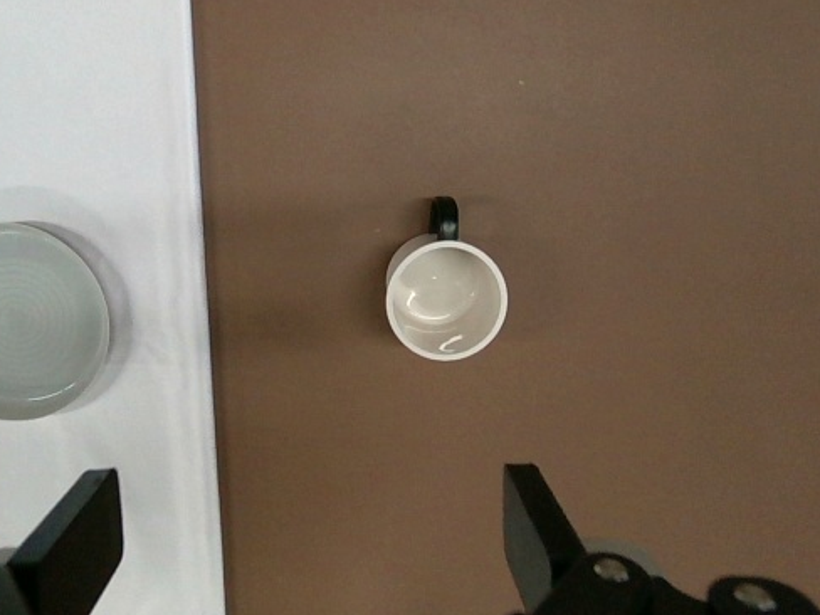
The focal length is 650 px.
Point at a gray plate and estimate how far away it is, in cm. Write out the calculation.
Position in the image: (5, 304)
Edges: (7, 224), (7, 417)
Apparent span = 417 - 224 = 193 px
True span ~ 17.9 cm
Distance = focal length * true span / apparent span = 650 * 17.9 / 193 = 60.3 cm
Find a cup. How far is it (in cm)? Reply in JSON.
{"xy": [446, 293], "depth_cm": 58.6}
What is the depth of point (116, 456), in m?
0.613
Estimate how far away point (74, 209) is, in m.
0.580
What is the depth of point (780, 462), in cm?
60.6
